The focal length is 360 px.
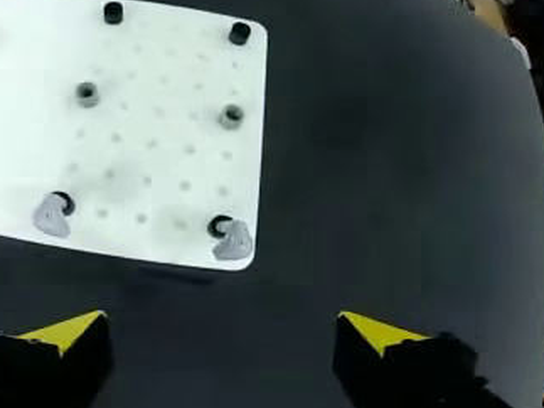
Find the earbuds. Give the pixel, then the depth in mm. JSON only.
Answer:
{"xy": [231, 240], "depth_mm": 153}

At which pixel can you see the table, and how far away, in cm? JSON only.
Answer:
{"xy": [430, 135], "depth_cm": 25.9}

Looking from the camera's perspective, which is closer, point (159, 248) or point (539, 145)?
point (159, 248)

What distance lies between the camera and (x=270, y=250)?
193 mm

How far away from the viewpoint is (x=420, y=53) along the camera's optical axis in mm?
282

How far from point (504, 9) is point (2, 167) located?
10.149 ft

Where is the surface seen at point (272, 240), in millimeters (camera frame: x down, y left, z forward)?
(20, 0, 195)

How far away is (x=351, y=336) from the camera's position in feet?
0.325

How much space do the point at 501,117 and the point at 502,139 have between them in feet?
0.091

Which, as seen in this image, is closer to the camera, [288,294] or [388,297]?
[288,294]

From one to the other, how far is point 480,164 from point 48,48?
343 millimetres

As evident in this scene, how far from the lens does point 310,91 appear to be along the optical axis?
22.6 centimetres

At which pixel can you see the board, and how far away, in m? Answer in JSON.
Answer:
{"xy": [157, 122], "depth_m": 0.181}

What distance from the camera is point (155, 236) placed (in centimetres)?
16.9

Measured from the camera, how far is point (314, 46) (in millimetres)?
238

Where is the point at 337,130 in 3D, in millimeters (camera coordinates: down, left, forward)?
(-47, -43, 227)

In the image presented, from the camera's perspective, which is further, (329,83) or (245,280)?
(329,83)

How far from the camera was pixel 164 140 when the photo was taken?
180 millimetres

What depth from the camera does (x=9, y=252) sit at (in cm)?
14.4

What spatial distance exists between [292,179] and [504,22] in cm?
273.9
